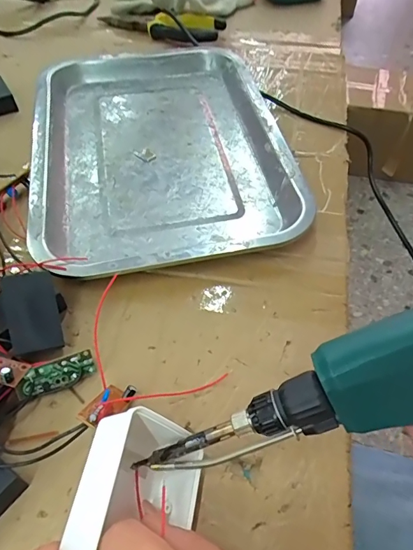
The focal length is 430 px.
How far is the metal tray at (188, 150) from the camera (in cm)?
38.5
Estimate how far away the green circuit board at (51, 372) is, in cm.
25.4
